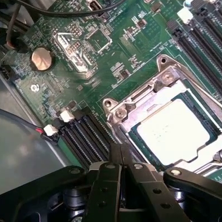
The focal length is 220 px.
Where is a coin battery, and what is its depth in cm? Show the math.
Position in the image: (40, 58)
Edge pixels: (36, 48), (47, 70)
Apparent span = √((47 - 36)² + (70 - 48)²) = 25 px
True span ≈ 2.2 cm
Distance from the camera = focal length · true span / apparent span = 220 · 2.2 / 25 = 19.4 cm
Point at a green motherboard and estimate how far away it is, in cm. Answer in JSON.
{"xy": [115, 27], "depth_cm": 17.5}
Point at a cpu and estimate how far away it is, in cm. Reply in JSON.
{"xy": [175, 129], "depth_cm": 16.4}
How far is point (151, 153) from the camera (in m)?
0.17
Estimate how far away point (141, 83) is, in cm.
17.5
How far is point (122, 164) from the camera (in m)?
0.12
